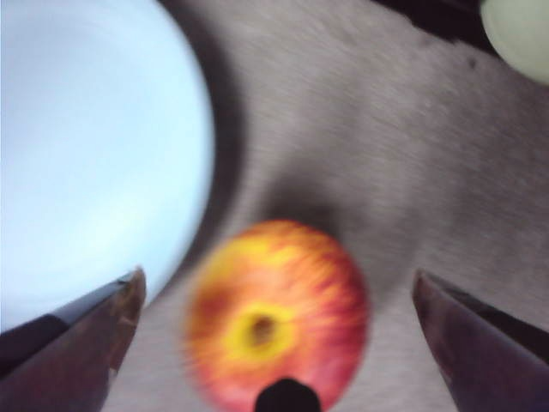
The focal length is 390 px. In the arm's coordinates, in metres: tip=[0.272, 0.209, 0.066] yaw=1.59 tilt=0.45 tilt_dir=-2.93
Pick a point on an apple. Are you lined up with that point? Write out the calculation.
Apple: pixel (277, 315)
Going straight down, the gripper lands at: (281, 279)
Gap right in the image ~ -0.001 m
Gap up in the image ~ -0.011 m
Image right, in the arm's axes = (cos(yaw), sin(yaw)) = (cos(1.59), sin(1.59)) = (-0.019, 1.000)
Image up, in the arm's axes = (-sin(yaw), cos(yaw)) = (-1.000, -0.019)
Move = gap right * image right + gap up * image up = -0.001 * (-0.019, 1.000) + (-0.011) * (-1.000, -0.019) = (0.011, -0.001) m
Target = tip + move = (0.272, 0.209) + (0.011, -0.001) = (0.283, 0.208) m
Length of the move = sqrt(0.011**2 + (-0.001)**2) = 0.011 m
Lined up (within 0.02 m)? 0.011 < 0.02, so yes
